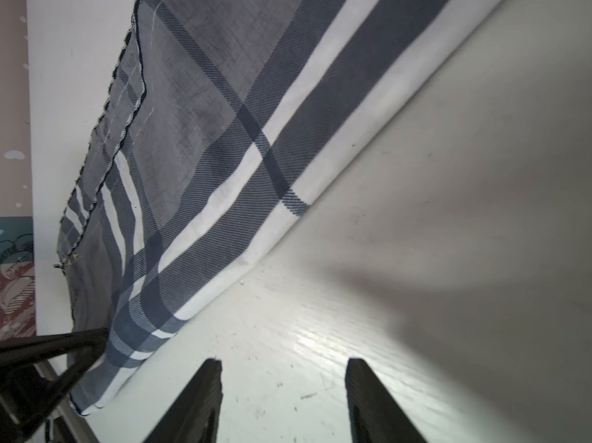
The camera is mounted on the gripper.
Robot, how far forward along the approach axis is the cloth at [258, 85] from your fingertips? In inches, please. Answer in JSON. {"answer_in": 3.4}
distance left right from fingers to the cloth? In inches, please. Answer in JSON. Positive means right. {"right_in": -0.4}
